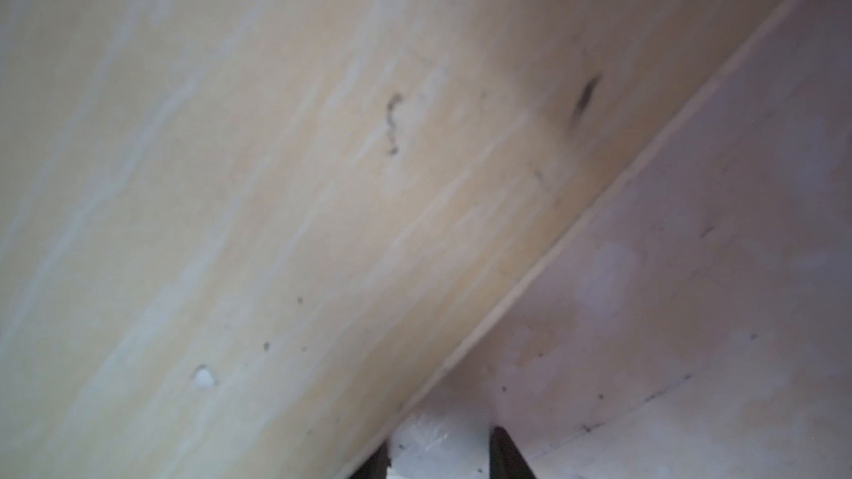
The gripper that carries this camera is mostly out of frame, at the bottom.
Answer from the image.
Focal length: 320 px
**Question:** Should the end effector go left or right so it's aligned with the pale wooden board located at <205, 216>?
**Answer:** Confirmed: left.

